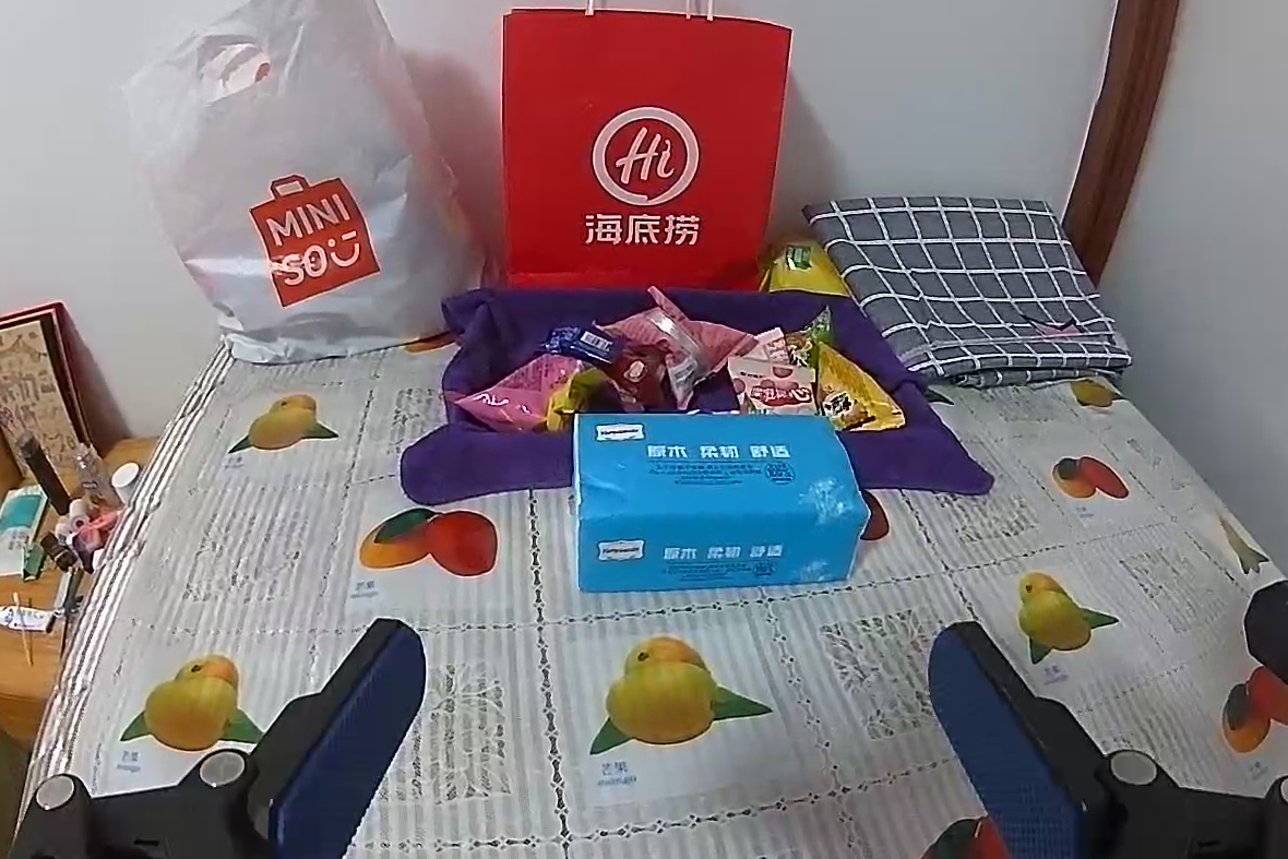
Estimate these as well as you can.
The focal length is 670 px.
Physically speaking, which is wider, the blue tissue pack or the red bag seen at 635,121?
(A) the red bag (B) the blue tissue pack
A
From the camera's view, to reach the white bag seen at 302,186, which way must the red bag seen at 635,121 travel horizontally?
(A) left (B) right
A
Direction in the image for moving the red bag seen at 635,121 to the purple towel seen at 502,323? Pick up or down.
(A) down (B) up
A
